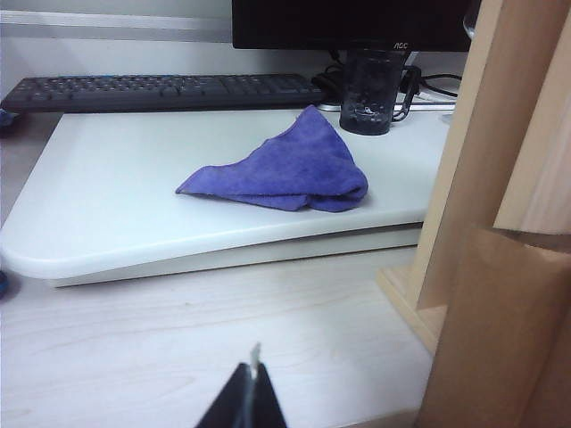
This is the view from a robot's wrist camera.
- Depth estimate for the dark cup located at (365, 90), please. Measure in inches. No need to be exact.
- It's 21 inches away.
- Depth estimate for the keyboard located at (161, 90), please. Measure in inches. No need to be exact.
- It's 23 inches away.
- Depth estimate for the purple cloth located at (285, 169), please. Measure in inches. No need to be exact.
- It's 14 inches away.
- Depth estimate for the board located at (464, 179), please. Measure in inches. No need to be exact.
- It's 11 inches away.
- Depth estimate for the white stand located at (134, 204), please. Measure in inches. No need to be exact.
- It's 14 inches away.
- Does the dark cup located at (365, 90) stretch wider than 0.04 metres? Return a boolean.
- true
